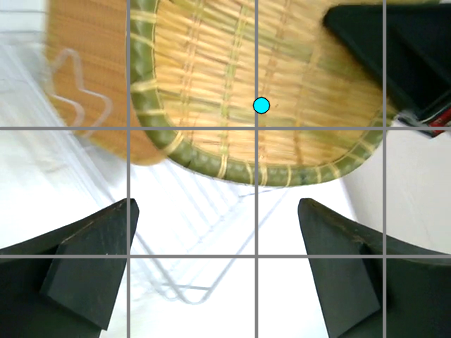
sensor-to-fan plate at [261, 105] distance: 16.4 centimeters
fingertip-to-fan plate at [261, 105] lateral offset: right by 2.6 centimeters
